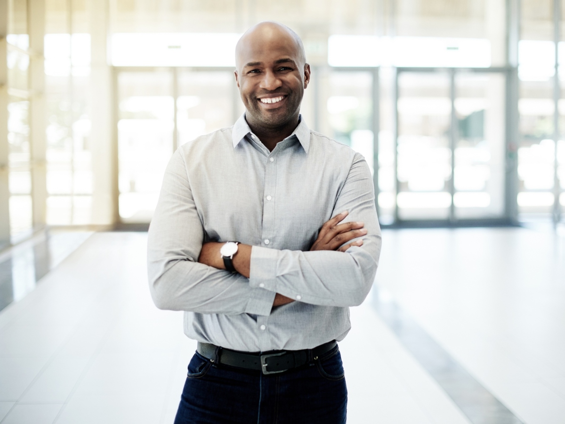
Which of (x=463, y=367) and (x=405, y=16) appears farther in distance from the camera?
(x=405, y=16)

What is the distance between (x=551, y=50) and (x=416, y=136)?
2.91 metres

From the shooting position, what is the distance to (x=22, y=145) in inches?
241

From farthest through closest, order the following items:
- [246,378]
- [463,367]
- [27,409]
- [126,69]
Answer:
[126,69] > [463,367] > [27,409] > [246,378]

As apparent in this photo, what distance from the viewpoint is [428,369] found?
11.5ft

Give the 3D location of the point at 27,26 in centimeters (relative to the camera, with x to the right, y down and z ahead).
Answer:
(-275, -200, 593)

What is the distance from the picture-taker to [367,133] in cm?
977

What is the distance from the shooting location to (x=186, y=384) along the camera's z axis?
4.62 feet

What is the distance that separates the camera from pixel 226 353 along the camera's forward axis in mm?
1401

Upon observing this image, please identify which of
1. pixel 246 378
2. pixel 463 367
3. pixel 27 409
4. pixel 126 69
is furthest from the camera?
pixel 126 69

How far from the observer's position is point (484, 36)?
9.87m

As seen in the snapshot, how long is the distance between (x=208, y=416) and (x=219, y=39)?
891cm

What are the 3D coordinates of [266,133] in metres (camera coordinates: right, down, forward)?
(-0.05, -0.22, 1.53)

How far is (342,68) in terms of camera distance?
9602 mm

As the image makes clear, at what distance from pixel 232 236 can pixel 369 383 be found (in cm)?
215

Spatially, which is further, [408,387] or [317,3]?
[317,3]

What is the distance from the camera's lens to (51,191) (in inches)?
257

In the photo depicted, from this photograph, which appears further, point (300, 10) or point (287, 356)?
point (300, 10)

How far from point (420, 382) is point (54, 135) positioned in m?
5.12

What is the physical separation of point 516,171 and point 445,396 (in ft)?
25.6

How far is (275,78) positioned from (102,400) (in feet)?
7.69

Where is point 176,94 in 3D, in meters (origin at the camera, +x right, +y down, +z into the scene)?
(-1.83, -2.03, 9.53)

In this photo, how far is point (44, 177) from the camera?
6.44 m
